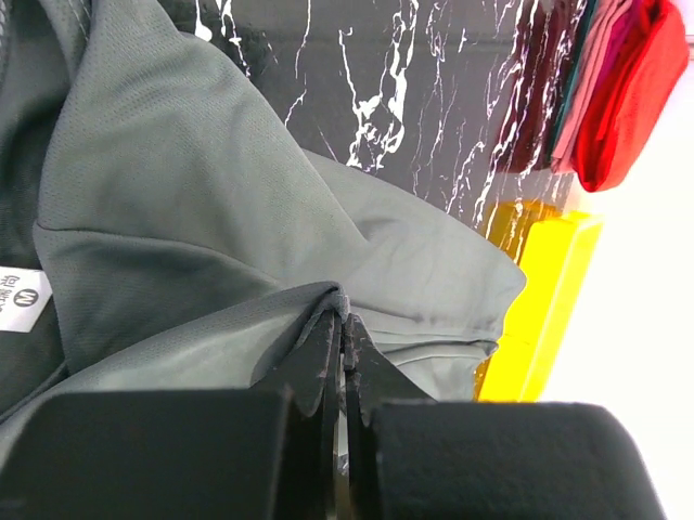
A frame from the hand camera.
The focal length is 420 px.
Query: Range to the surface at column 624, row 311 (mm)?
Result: I'd estimate 763 millimetres.
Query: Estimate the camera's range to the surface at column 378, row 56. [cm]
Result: Close to 24.2 centimetres.
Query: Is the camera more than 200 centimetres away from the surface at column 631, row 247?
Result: No.
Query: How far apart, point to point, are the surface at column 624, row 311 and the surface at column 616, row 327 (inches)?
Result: 1.3 inches
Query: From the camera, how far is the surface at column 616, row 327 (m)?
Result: Estimated at 0.774 metres.
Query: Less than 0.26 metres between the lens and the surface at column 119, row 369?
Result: Yes.
